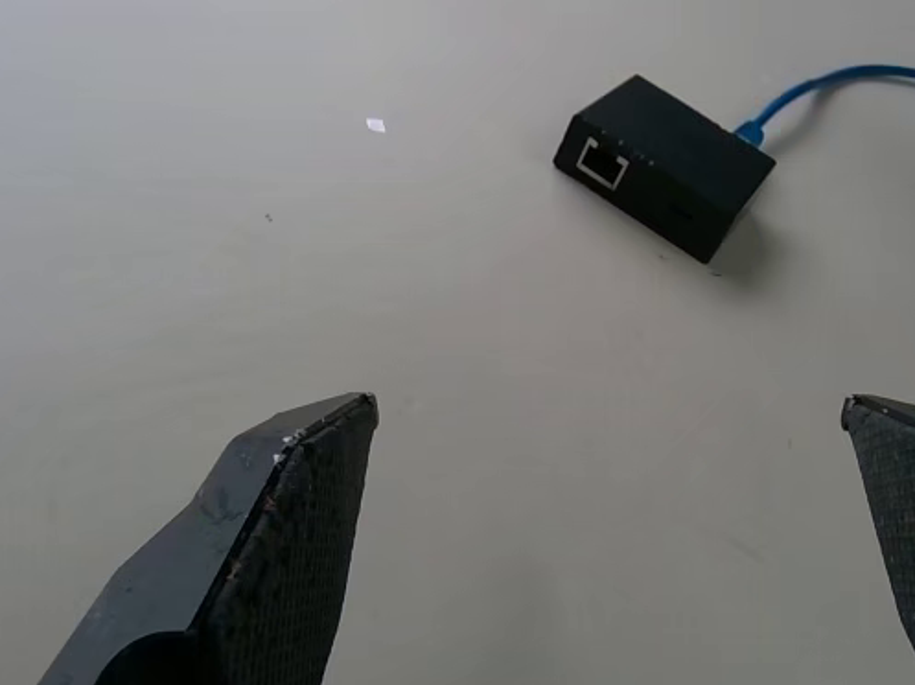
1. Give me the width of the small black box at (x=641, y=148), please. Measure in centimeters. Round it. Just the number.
6
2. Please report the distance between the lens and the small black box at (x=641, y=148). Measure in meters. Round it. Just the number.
0.22
